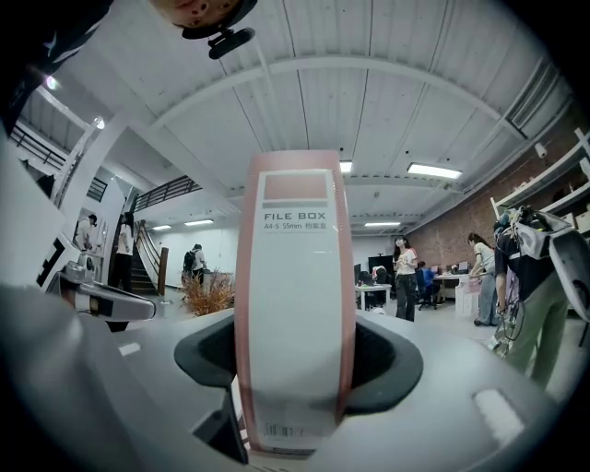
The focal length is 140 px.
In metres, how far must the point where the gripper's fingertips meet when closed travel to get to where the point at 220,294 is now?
0.439

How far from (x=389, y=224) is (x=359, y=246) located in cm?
144.6

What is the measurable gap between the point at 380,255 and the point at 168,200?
7.701 m

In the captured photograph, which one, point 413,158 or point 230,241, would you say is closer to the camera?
point 413,158

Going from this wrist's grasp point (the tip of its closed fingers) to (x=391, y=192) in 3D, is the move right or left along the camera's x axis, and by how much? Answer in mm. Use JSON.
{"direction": "right", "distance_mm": 2370}

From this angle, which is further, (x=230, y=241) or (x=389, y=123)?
(x=230, y=241)

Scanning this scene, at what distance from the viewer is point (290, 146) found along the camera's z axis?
192.5 centimetres

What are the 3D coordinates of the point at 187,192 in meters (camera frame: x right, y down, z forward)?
(-3.092, -1.363, 3.345)

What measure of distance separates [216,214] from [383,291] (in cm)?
525.8

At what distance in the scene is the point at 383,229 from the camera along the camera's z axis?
4.676 m

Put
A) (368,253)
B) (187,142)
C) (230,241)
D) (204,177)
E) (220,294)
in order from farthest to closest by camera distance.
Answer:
(368,253) → (230,241) → (204,177) → (187,142) → (220,294)

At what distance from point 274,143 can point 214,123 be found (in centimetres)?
91.9

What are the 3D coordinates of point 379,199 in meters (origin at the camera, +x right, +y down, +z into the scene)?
(2.228, -1.047, 3.277)

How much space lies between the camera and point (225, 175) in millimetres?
2562

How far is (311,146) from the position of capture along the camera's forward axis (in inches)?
75.67

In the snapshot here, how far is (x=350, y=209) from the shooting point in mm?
3929

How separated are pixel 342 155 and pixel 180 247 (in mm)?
6164

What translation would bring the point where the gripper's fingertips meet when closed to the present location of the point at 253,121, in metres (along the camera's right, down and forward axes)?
(-0.535, -1.628, 1.388)

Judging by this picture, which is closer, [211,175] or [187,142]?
[187,142]

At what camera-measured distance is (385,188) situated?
282.1 cm

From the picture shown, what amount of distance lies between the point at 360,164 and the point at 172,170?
18.062 ft

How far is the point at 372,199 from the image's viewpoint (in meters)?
3.304

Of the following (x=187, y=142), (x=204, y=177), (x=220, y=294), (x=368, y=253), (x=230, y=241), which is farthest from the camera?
(x=368, y=253)

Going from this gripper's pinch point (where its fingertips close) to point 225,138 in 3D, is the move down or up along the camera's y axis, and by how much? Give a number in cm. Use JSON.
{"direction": "up", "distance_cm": 157.9}

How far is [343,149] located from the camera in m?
1.943

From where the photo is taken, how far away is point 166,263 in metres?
3.080

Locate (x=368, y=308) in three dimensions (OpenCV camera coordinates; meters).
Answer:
(1.571, 1.476, 2.605)
